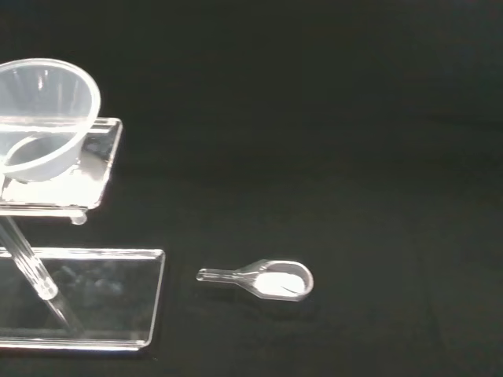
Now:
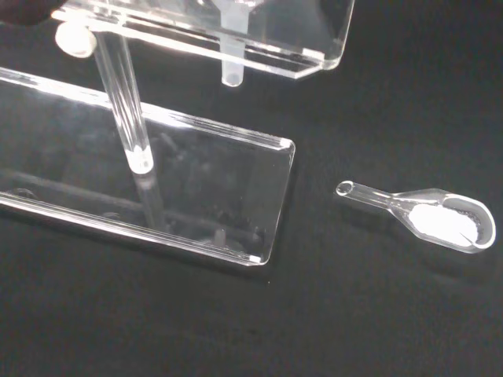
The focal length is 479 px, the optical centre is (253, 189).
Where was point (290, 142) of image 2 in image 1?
[161, 251]
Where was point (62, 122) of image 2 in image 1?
out of view
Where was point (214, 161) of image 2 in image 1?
[105, 277]
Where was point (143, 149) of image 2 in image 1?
[45, 282]
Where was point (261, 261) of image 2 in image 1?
[145, 343]
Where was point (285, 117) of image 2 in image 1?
[157, 233]
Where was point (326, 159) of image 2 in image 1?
[190, 256]
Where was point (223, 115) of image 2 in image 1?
[110, 242]
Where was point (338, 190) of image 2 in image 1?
[197, 277]
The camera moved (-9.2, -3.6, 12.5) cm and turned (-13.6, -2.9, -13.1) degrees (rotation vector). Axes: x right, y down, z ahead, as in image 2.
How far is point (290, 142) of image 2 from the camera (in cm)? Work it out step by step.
In image 1: (161, 251)
Lens distortion: small
Without the rotation = (161, 251) rotated by (13.6, 2.9, 13.1) degrees = (187, 118)
Disparity in x = 187 − 290 = -103 px
Pixels from centre = 187 − 253 = -66 px
Depth = (focal length × move right − pixels from centre × move ahead) / disparity = (479 × (-9.2) − (-66) × 12.5) / (-103) = (-4406.8 − (-825)) / (-103) = -3581.8 / (-103) = 34.8 cm
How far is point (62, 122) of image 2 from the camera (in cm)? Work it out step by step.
In image 1: out of view, so can't triangulate
Estimated depth ≈ 33.9 cm
